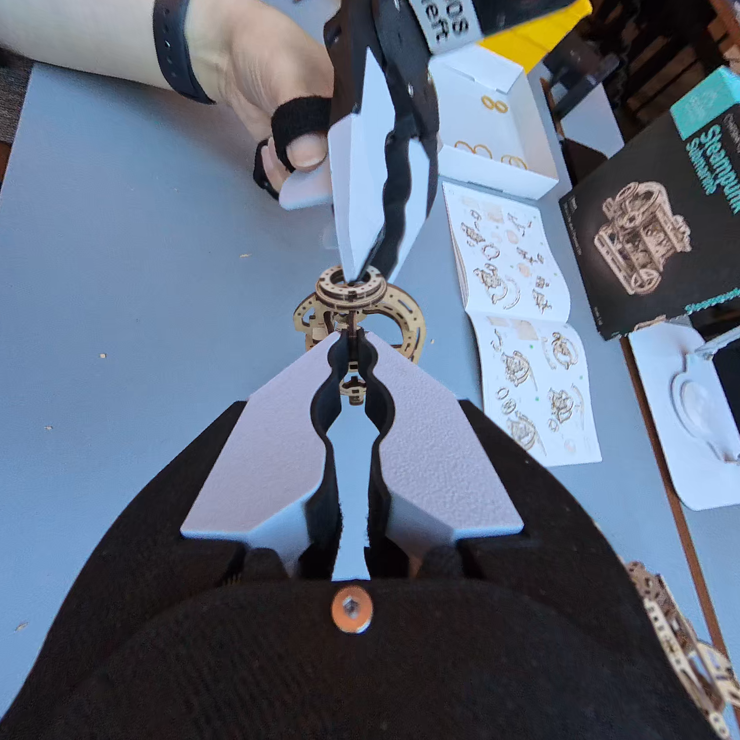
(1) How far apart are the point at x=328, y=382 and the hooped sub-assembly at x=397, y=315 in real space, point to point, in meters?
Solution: 0.065 meters
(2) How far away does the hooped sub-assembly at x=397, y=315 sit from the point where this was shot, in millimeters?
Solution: 155 millimeters
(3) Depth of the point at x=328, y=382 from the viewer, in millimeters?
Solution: 102 millimeters
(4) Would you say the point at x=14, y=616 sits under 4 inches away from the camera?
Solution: no
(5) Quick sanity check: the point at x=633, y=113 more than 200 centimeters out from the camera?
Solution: yes
